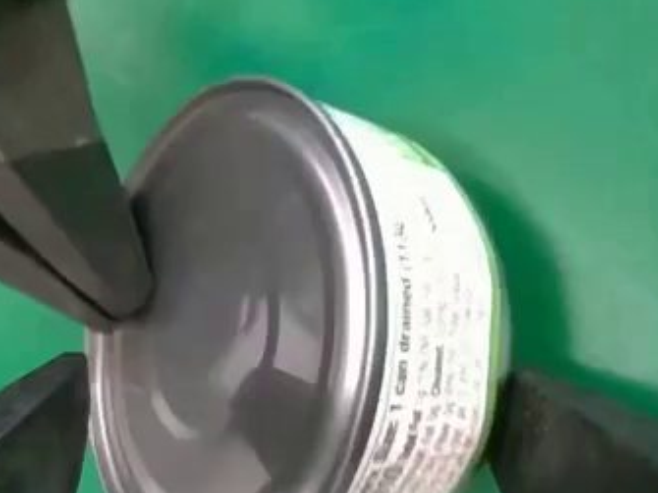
estimated depth of pixel (313,293) = 90 mm
pixel (645,380) depth value = 108 mm
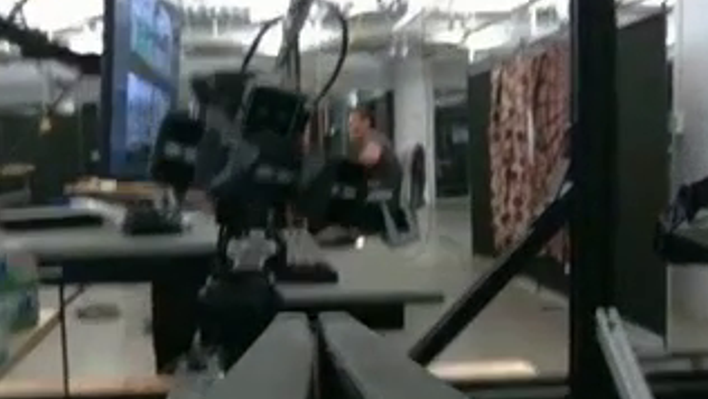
estimated depth of pixel (169,267) = 1045 mm
pixel (534,99) depth value = 4676 mm
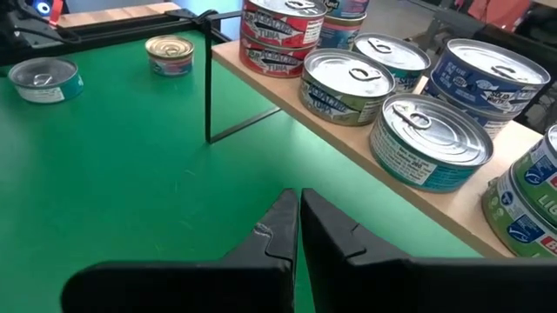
estimated depth of pixel (526,32) = 2376 mm
pixel (420,24) depth value = 3677 mm
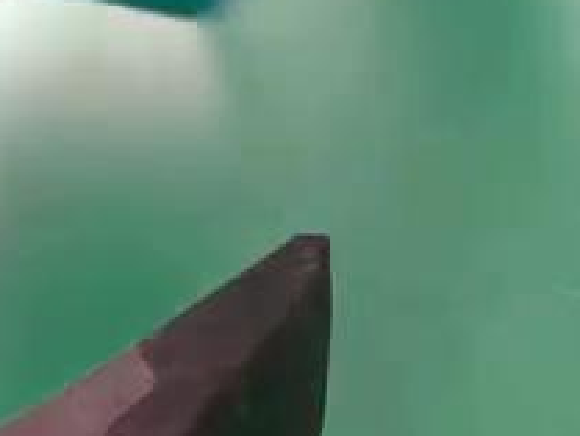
estimated depth of pixel (545,329) = 270 mm
pixel (201,220) depth value = 364 mm
